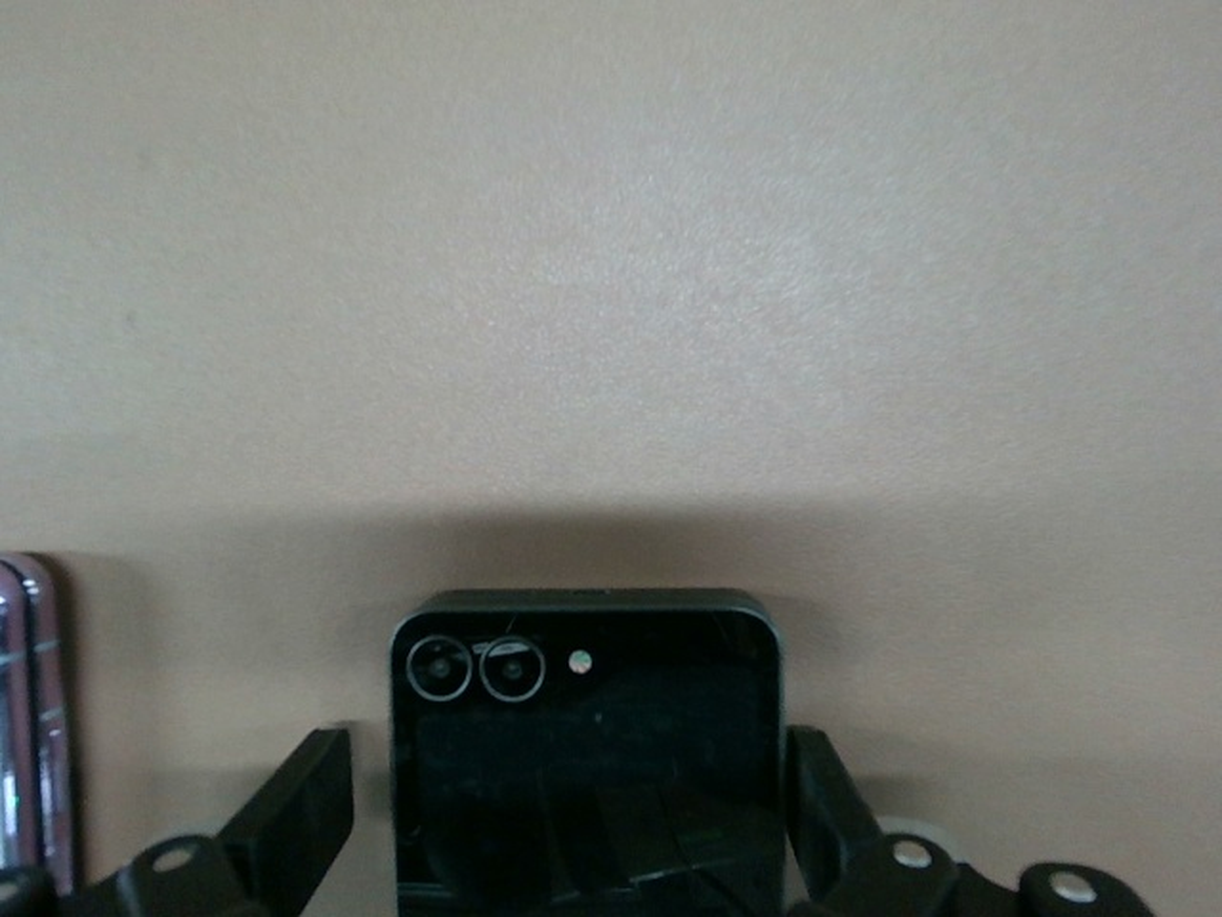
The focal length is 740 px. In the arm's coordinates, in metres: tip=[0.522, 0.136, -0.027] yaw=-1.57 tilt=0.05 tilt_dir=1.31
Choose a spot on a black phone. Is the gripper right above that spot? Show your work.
Black phone: pixel (589, 755)
Spot straight below the gripper: (570, 746)
Error right in the picture: about 0.007 m
Error up in the picture: about 0.012 m
Picture right, in the arm's axes = (cos(yaw), sin(yaw)) = (cos(-1.57), sin(-1.57)) = (0.001, -1.000)
Picture up, in the arm's axes = (-sin(yaw), cos(yaw)) = (1.000, 0.001)
Move = error right * picture right + error up * picture up = 0.007 * (0.001, -1.000) + 0.012 * (1.000, 0.001) = (0.012, -0.007) m
Goal = tip + move = (0.522, 0.136) + (0.012, -0.007) = (0.534, 0.129) m
Length of the move = sqrt(0.012^2 + (-0.007)^2) = 0.014 m
Lined up (within 0.02 m)? 0.014 < 0.02, so yes
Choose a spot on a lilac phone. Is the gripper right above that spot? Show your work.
Lilac phone: pixel (29, 717)
Spot straight below the gripper: (570, 746)
Error right in the picture: about -0.100 m
Error up in the picture: about 0.018 m
Picture right, in the arm's axes = (cos(yaw), sin(yaw)) = (cos(-1.57), sin(-1.57)) = (0.001, -1.000)
Picture up, in the arm's axes = (-sin(yaw), cos(yaw)) = (1.000, 0.001)
Move = error right * picture right + error up * picture up = -0.100 * (0.001, -1.000) + 0.018 * (1.000, 0.001) = (0.018, 0.100) m
Goal = tip + move = (0.522, 0.136) + (0.018, 0.100) = (0.540, 0.236) m
Length of the move = sqrt(0.018^2 + 0.100^2) = 0.102 m
Lined up (within 0.02 m)? 0.102 >= 0.02, so no
